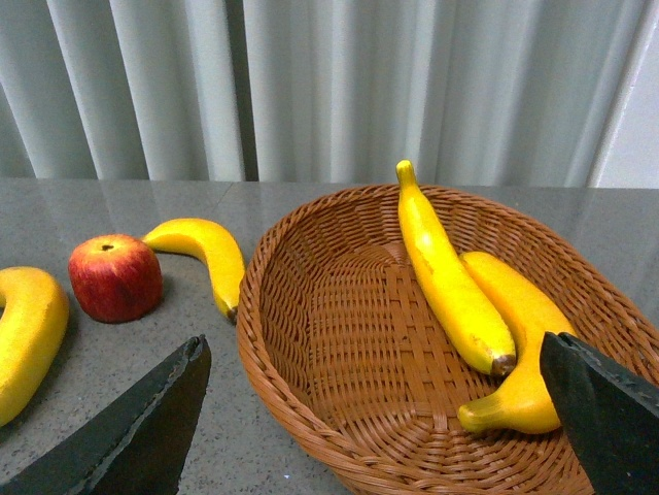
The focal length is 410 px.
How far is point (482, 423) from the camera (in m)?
0.23
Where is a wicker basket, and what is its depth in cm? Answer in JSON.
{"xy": [348, 358], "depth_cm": 29.9}
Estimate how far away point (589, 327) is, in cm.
28.3
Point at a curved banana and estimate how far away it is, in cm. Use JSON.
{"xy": [520, 406], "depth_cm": 22.5}
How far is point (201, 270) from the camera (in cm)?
41.7
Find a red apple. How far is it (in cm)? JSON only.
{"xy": [115, 275], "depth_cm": 32.4}
